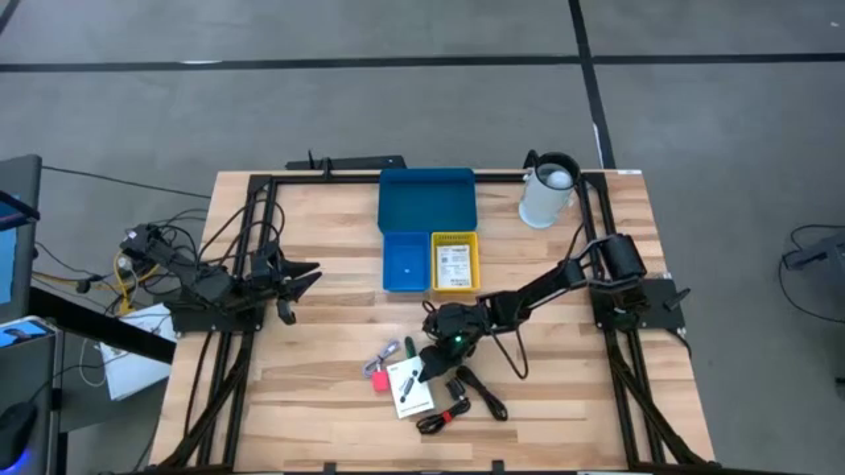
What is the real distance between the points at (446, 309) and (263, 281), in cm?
36.0
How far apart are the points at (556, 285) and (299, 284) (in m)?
0.498
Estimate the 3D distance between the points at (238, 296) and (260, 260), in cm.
9.3
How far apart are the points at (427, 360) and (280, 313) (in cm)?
29.9
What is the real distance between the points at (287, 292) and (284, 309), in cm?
4.3
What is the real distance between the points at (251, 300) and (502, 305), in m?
0.501
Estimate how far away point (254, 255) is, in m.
0.820
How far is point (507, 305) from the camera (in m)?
0.822
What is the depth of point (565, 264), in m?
0.711
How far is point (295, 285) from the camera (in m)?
0.847
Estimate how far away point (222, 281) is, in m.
0.769
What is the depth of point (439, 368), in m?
0.826
